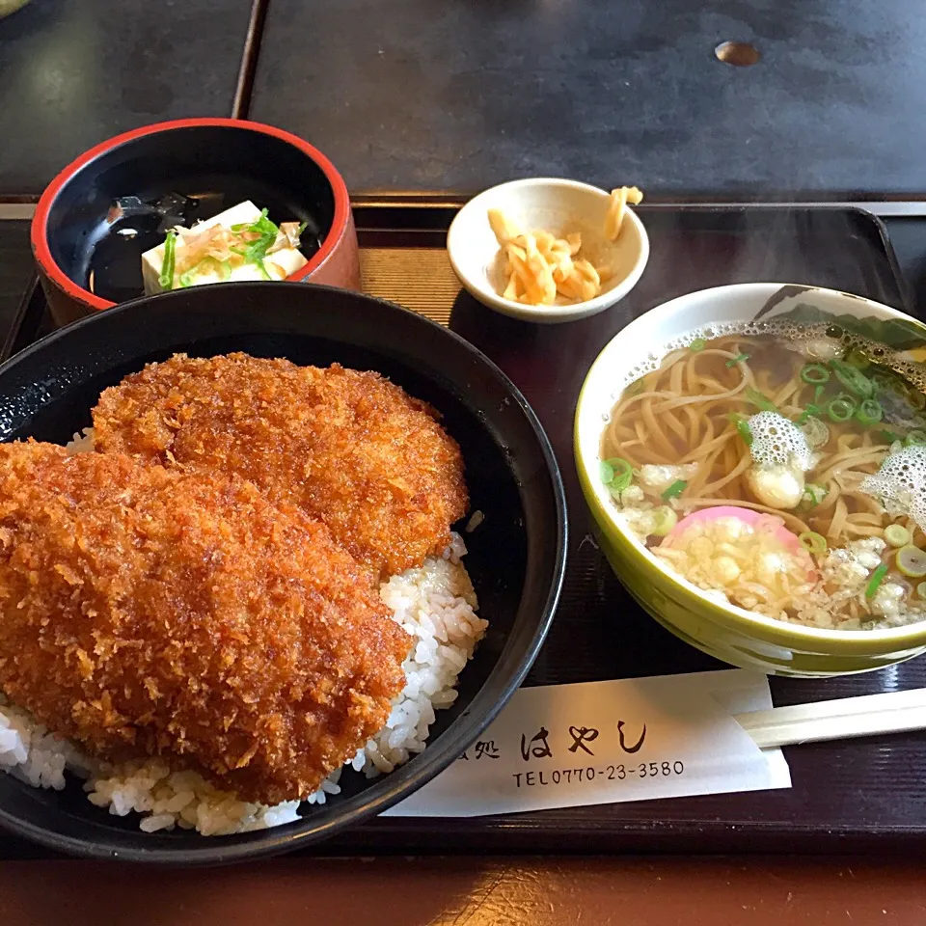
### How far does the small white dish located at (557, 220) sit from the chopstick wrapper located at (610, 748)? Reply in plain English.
From the chopstick wrapper located at (610, 748) to the small white dish located at (557, 220) it is 23.2 centimetres.

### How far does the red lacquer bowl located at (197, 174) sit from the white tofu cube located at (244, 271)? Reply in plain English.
From the white tofu cube located at (244, 271) to the red lacquer bowl located at (197, 174) it is 7.8 centimetres.

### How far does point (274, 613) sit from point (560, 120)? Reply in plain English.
From point (560, 120) to point (274, 613) it is 34.5 centimetres.

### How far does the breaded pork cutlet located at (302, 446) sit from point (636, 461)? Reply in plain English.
From point (636, 461) to the breaded pork cutlet located at (302, 446) it is 11.1 centimetres.

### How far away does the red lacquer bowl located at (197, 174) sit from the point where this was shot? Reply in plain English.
The red lacquer bowl located at (197, 174) lies at roughly 52.8 centimetres from the camera.

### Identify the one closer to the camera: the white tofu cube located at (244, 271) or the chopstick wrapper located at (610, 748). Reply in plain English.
Looking at the white tofu cube located at (244, 271) and the chopstick wrapper located at (610, 748), what sits nearer the lens is the chopstick wrapper.

